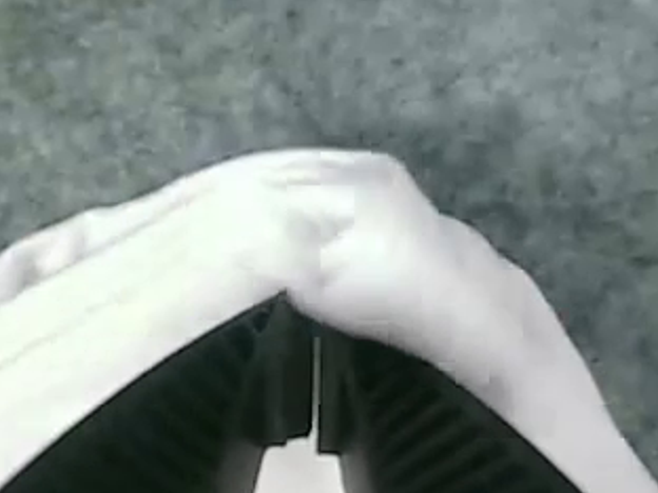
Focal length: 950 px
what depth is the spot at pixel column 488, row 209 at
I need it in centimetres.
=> 12.4 centimetres
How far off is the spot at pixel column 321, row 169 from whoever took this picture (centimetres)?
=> 12.0 centimetres
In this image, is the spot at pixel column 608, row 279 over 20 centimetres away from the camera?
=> no
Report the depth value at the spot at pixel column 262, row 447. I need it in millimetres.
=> 118 millimetres
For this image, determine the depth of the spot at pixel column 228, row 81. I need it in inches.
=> 4.6 inches
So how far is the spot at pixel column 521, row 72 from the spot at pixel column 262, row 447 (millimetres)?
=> 55 millimetres
